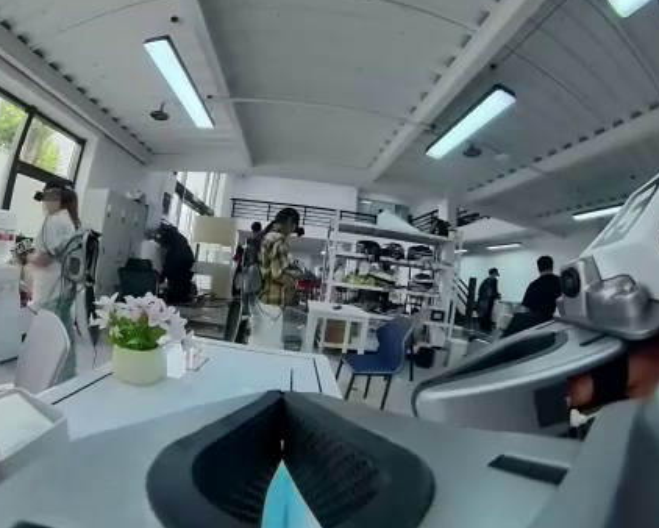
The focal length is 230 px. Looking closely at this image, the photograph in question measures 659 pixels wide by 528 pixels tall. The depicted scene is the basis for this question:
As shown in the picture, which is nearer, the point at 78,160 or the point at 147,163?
the point at 78,160

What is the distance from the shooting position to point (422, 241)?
3.748 meters

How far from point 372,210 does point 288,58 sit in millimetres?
3635

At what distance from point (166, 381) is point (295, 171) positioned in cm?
369.4

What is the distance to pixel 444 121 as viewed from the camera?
7.820 ft

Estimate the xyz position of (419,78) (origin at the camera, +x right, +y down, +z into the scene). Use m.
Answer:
(0.876, -1.655, 1.838)

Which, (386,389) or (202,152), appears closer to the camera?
(386,389)

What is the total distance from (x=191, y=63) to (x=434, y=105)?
2.272m

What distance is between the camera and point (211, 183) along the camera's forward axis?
14.624 feet

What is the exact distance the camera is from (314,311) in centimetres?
225.7

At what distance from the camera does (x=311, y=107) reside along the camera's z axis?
2.369 metres

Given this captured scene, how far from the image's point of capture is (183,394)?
0.395m

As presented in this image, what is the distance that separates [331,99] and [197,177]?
348.6 cm

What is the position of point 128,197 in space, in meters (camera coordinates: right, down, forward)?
(-2.664, -0.958, 2.425)

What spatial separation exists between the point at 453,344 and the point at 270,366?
3464 mm

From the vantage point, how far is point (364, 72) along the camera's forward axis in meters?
1.836

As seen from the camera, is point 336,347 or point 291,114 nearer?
point 291,114

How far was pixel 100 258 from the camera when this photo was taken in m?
1.995

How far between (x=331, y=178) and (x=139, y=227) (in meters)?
3.099

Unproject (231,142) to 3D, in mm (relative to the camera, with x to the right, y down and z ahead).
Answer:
(-1395, -1853, 3126)

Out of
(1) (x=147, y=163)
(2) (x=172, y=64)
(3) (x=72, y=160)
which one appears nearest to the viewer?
(2) (x=172, y=64)

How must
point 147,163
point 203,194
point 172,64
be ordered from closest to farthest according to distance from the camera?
point 172,64 < point 147,163 < point 203,194

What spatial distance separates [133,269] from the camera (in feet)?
7.598
